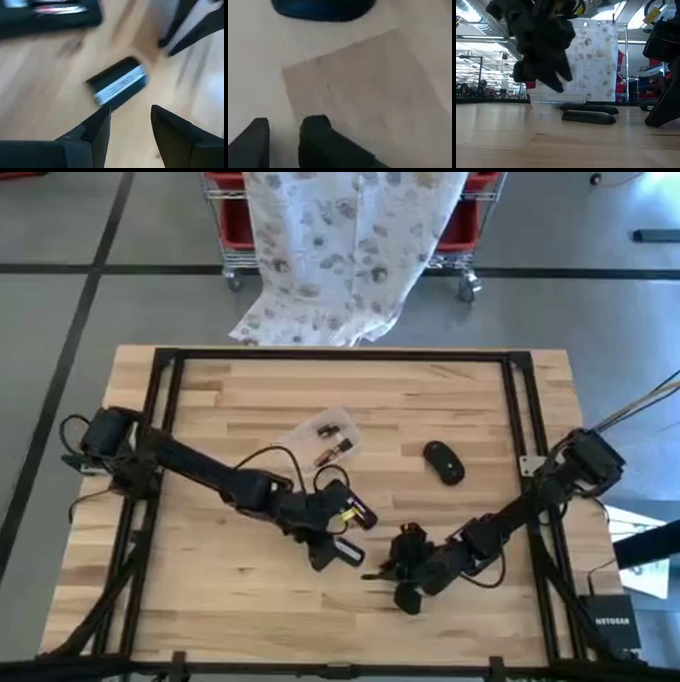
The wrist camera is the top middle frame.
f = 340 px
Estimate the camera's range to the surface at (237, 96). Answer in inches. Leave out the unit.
4.5
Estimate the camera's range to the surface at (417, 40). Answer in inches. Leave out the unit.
4.6
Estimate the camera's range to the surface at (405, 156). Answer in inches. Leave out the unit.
4.1
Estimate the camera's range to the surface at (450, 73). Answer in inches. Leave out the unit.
4.4
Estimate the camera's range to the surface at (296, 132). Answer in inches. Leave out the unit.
4.3
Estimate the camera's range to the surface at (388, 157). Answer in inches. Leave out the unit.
4.1
